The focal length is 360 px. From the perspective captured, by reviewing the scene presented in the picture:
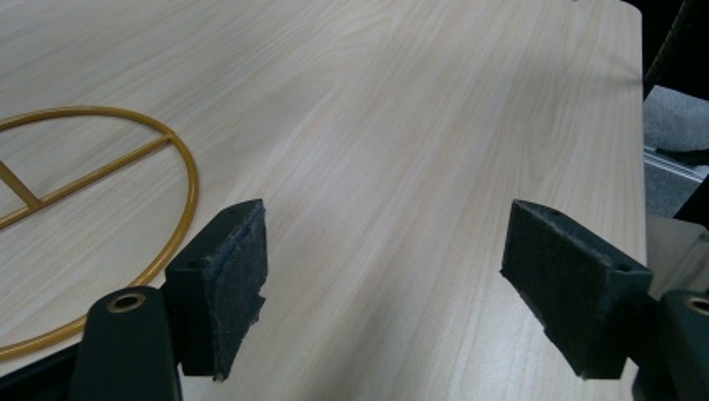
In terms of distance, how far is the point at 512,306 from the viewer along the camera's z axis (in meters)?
0.186

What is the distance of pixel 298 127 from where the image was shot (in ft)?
0.824

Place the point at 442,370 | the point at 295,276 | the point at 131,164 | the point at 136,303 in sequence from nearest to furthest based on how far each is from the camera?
the point at 136,303 < the point at 442,370 < the point at 295,276 < the point at 131,164

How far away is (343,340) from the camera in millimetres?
169

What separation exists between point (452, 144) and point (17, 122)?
0.285m

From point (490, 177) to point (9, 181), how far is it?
0.874 ft

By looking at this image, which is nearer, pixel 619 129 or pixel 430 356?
pixel 430 356

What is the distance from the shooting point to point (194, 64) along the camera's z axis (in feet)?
0.933

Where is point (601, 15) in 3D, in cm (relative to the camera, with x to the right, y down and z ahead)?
(27.3, -20.5, 39.9)

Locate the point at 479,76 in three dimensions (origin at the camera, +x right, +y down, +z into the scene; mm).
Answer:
(106, -106, 308)

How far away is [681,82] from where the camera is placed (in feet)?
4.520

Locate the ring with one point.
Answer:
(179, 167)

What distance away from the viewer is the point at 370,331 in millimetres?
173

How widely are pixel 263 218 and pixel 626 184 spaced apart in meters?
0.256

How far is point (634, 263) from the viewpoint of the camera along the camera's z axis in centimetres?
7.0

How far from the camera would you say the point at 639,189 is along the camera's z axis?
9.58 inches

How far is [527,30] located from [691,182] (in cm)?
132.3

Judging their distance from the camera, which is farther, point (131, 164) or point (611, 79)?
point (611, 79)
